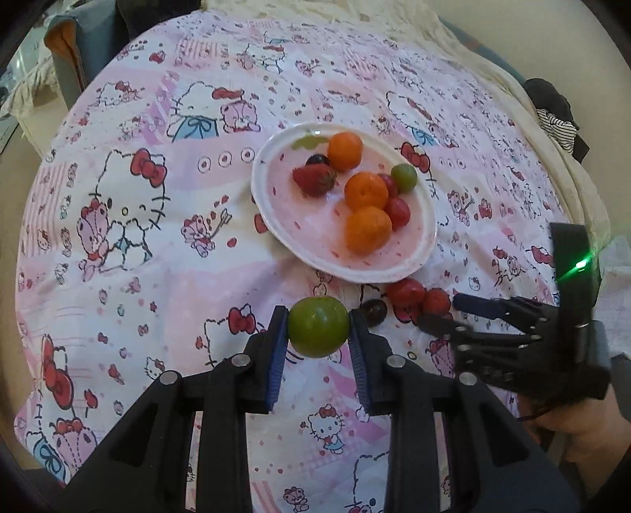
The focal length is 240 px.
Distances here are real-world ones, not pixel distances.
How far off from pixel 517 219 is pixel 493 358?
0.331 metres

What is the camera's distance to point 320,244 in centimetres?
21.8

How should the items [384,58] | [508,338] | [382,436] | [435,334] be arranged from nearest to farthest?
[508,338], [382,436], [435,334], [384,58]

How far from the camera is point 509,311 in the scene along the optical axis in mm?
167

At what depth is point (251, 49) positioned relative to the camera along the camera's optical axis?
0.324m

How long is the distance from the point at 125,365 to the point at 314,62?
0.511m

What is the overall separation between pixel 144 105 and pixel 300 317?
297 mm

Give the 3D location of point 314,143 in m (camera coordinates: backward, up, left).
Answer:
(-0.259, 0.126, 0.003)

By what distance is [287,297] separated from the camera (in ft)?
0.615

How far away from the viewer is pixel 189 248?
17.9 centimetres

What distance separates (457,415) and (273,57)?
1.654ft

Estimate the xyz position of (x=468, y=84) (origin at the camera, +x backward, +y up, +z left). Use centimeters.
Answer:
(-57.0, 58.8, -52.8)

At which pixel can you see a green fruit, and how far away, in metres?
(318,326), 0.106 metres

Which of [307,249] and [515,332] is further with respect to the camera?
[515,332]

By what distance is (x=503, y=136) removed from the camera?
467 millimetres

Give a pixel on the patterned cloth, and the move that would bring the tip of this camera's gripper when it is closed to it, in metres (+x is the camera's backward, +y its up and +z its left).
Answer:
(157, 257), offset (-0.036, 0.032, 0.129)

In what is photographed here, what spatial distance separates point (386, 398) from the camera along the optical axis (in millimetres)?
64

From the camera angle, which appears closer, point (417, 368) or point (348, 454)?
point (417, 368)

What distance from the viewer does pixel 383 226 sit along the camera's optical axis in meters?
0.206
